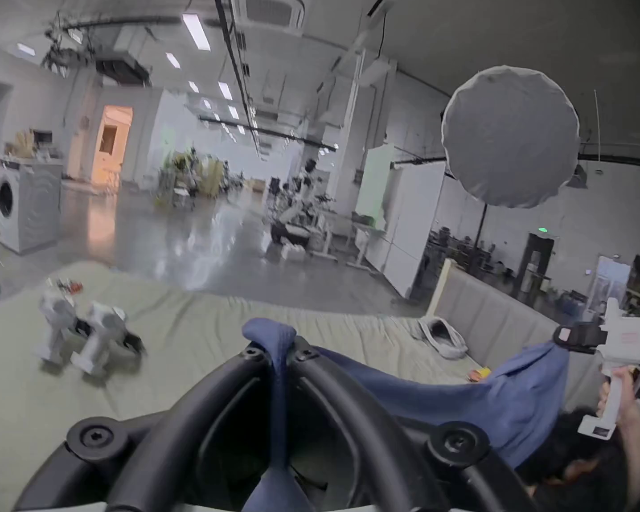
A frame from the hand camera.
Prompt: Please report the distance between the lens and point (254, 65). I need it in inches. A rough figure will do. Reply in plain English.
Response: Relative to the camera, point (254, 65) sits at a depth of 245 inches.

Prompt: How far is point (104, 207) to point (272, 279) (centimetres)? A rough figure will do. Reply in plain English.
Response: The actual distance between point (104, 207) and point (272, 279) is close to 352 centimetres.

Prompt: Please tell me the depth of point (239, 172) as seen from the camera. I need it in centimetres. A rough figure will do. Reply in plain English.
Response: From where the picture was taken, point (239, 172) is about 686 centimetres away.

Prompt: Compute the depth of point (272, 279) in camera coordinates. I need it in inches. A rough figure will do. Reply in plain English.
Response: The camera is separated from point (272, 279) by 112 inches.

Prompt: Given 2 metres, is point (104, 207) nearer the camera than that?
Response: no

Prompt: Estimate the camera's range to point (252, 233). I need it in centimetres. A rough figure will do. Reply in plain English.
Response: The range from the camera to point (252, 233) is 465 centimetres.

